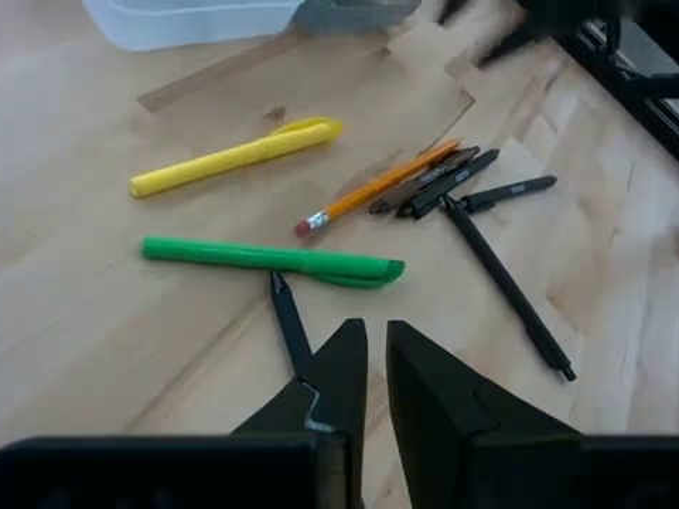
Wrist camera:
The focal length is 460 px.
Question: What distance separates the point at 224,214 from the camera? In m, please.
Answer: 0.231 m

Question: Which one is farther, camera-wise: the point at 575,67 or the point at 477,101?
Answer: the point at 575,67

Question: Roughly how much farther back than the point at 437,422 is the point at 446,198? In m, please.
Answer: 0.251 m

Question: between the point at 287,34 and the point at 368,465 which is further from camera
Answer: the point at 287,34

